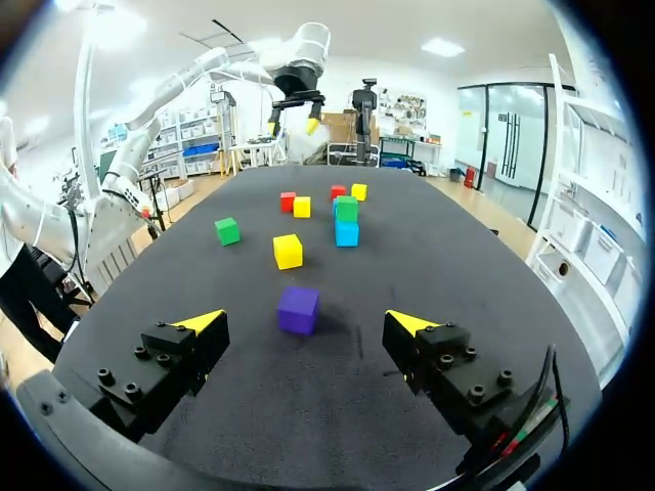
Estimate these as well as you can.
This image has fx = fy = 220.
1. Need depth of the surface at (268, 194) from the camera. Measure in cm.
51.5
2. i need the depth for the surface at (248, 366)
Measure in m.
0.147
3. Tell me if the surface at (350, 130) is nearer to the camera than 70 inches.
No.
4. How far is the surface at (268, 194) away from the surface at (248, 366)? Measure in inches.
16.8
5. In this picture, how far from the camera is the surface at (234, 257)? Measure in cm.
28.6
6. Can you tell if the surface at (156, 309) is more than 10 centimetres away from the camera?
Yes.
